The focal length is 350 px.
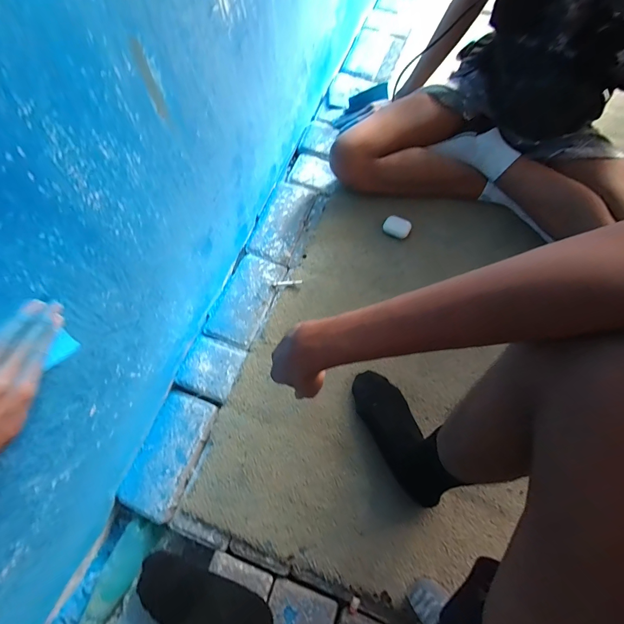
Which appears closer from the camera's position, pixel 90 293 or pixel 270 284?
pixel 90 293

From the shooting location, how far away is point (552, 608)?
262 mm

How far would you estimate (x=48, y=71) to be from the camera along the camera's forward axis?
306 millimetres

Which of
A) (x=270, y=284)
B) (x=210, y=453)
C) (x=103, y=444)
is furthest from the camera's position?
(x=270, y=284)

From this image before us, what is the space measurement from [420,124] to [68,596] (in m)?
1.127

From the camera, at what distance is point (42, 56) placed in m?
0.298

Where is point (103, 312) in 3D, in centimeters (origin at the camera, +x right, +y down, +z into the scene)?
(-27.9, 0.0, 46.2)

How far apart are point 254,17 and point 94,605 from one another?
101.5 centimetres

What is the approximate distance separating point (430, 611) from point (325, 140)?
3.175 ft

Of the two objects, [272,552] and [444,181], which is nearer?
[272,552]

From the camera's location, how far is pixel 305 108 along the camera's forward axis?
888mm

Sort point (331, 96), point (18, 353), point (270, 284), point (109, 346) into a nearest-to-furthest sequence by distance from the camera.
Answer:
1. point (18, 353)
2. point (109, 346)
3. point (270, 284)
4. point (331, 96)

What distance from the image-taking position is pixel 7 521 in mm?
424

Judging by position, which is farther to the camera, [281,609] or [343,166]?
[343,166]

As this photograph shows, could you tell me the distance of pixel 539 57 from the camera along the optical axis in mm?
662

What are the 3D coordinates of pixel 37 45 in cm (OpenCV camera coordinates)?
(-23.2, -22.6, 29.2)

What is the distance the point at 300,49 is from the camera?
0.751 m

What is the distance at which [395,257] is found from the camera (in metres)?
0.780

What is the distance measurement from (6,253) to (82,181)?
106mm

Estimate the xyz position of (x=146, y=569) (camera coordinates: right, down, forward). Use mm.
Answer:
(-275, 427, 574)

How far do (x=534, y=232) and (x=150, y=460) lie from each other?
3.053ft

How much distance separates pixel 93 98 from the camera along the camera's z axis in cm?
35.3

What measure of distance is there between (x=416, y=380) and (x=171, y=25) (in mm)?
655
